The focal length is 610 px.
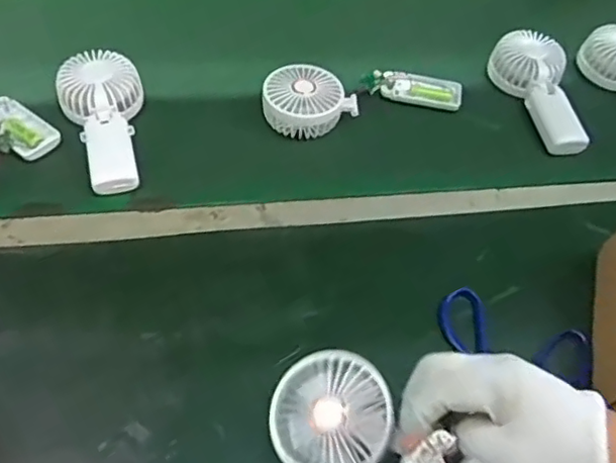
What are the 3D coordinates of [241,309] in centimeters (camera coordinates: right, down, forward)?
(-5.8, 6.8, 53.1)

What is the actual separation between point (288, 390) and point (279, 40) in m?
0.62

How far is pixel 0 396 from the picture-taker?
0.47 metres

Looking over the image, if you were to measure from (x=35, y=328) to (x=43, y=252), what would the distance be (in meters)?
0.07

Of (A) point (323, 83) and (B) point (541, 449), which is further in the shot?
(A) point (323, 83)

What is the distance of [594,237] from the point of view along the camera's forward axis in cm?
61.4

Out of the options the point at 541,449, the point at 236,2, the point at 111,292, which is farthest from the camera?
the point at 236,2

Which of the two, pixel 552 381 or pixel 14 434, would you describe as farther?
pixel 14 434

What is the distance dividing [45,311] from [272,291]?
19.2 cm

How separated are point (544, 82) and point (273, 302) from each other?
429mm

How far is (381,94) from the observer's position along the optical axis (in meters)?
0.72

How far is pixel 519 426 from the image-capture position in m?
0.36

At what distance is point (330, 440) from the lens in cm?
42.4

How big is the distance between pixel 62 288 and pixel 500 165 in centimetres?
48.6

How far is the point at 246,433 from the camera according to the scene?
46.8 centimetres

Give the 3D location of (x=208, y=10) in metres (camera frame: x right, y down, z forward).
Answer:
(-0.142, -0.315, 0.869)

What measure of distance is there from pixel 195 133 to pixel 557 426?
47.9 cm

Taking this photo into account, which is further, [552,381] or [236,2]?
[236,2]

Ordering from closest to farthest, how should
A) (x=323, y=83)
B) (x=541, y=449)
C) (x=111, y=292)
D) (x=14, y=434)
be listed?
(x=541, y=449) → (x=14, y=434) → (x=111, y=292) → (x=323, y=83)

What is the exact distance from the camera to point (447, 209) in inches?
24.46

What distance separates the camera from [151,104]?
2.234ft

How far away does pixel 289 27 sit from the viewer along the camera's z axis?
2.975 feet

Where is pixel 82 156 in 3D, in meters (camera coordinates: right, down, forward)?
(-0.231, -0.077, 0.623)
